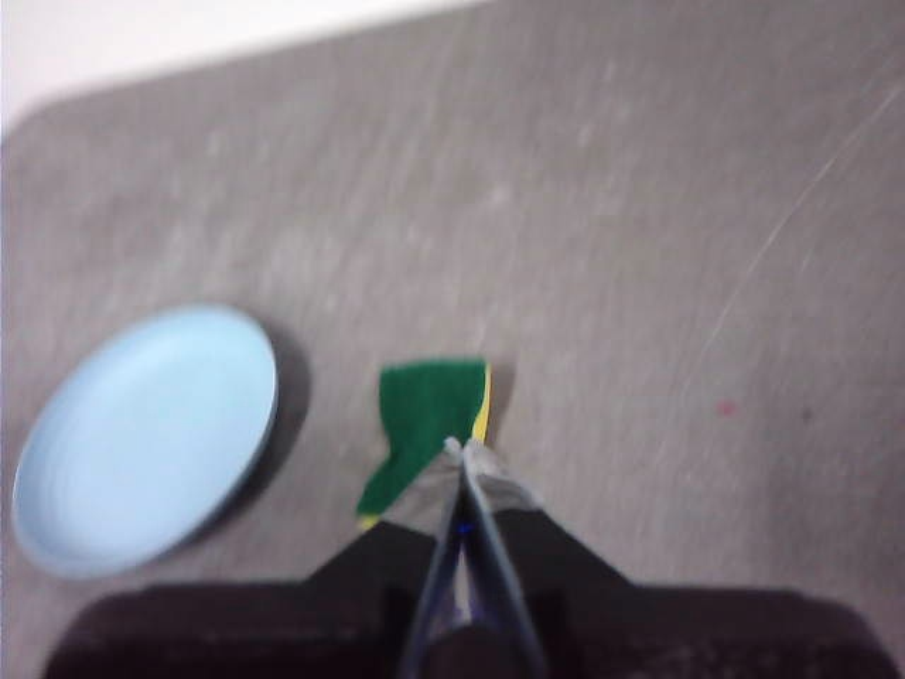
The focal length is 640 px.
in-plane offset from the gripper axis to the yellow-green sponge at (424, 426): 2.1 centimeters to the left; 10.3 centimeters down.
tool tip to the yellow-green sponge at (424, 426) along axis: 20.0 centimeters.
